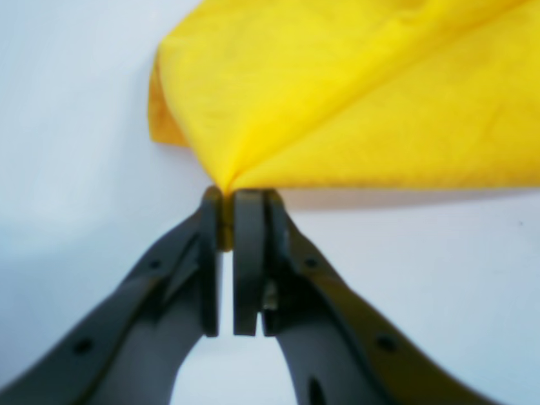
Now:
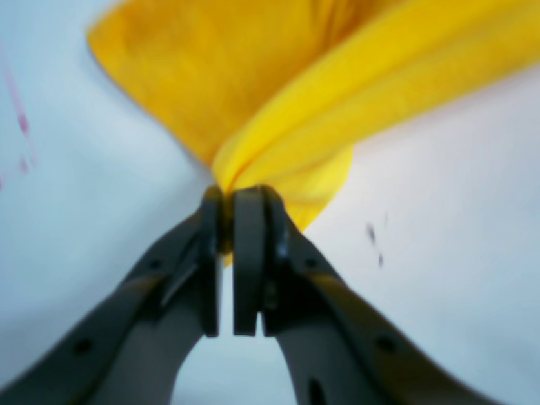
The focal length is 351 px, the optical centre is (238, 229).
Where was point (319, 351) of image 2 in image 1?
on the gripper
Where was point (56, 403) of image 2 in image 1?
on the gripper
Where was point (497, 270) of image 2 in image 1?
out of view
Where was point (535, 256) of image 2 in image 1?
out of view
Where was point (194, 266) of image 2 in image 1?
on the gripper
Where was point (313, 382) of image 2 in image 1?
on the gripper
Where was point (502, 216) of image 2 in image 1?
out of view
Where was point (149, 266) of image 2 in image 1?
on the gripper
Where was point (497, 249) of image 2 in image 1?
out of view
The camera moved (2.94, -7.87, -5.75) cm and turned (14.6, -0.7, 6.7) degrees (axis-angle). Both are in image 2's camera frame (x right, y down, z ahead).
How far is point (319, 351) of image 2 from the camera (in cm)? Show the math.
Match in image 1: it moves with the camera, so can't triangulate
Depth by eye: about 7.5 cm
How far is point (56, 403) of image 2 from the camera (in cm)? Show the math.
Match in image 1: it moves with the camera, so can't triangulate
Depth by eye: about 5.1 cm
